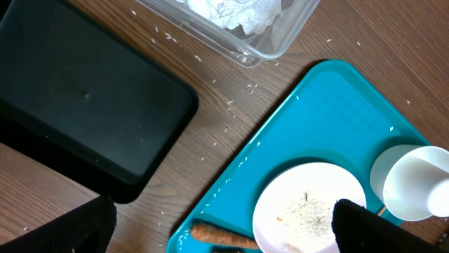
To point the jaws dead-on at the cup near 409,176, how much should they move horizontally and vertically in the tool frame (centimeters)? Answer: 26.0 centimeters right, 13.1 centimeters down.
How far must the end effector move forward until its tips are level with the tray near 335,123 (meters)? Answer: 0.247 meters.
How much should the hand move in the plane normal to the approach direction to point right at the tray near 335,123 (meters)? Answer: 0.171 meters right, 0.077 meters down.
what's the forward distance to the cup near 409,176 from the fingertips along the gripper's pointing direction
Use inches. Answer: 7.3 inches.
